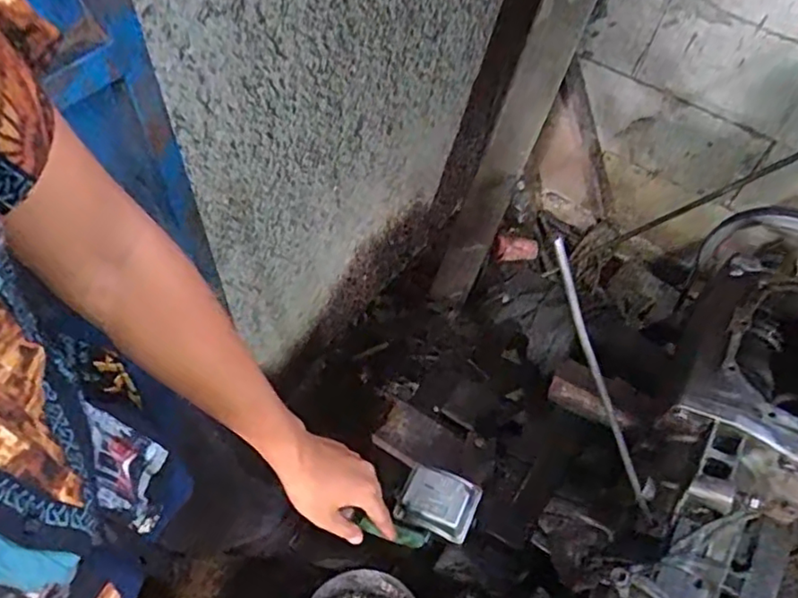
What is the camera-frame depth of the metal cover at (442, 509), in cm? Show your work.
Edges: (403, 488), (474, 518)
Real span across the line of sight ≈ 9.0 cm
Apparent span = sqrt((474 - 403)^2 + (518 - 488)^2) = 77 px
Focal length ≈ 630 px
Distance from the camera = focal length * real span / apparent span = 630 * 9.0 / 77 = 73.6 cm
